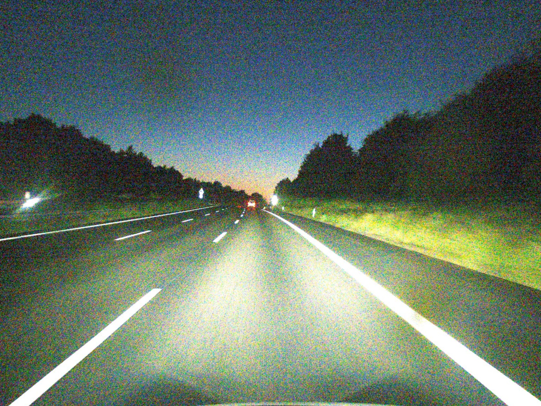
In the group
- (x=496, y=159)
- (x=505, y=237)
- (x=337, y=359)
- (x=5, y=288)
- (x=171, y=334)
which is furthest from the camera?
(x=496, y=159)

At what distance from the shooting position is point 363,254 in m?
16.4

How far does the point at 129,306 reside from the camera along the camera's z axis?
780 centimetres

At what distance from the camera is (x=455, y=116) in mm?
30905

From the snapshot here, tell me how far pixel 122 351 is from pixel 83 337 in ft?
2.87

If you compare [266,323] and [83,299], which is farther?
[83,299]

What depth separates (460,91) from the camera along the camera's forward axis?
5129 cm

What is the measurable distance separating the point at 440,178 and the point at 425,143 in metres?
9.69

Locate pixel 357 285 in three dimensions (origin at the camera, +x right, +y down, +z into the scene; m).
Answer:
(1.62, 1.45, 10.12)

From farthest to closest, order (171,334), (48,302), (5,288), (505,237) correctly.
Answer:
(505,237)
(5,288)
(48,302)
(171,334)

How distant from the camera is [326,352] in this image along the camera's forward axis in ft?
18.4

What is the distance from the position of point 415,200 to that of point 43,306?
80.8ft

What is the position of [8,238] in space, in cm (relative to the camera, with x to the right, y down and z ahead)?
(-983, 128, 2060)

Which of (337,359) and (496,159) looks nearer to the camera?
(337,359)

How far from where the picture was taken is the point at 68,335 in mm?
6289

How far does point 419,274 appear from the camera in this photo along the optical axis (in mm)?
11794

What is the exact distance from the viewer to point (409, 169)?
29.5 meters

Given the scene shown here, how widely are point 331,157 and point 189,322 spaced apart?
2838 inches

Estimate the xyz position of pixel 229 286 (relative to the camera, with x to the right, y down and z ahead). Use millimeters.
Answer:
(-742, 1444, 9923)

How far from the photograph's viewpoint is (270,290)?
9494mm

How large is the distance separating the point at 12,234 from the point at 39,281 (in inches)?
535

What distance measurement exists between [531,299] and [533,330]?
7.34ft

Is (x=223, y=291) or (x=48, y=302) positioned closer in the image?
(x=48, y=302)
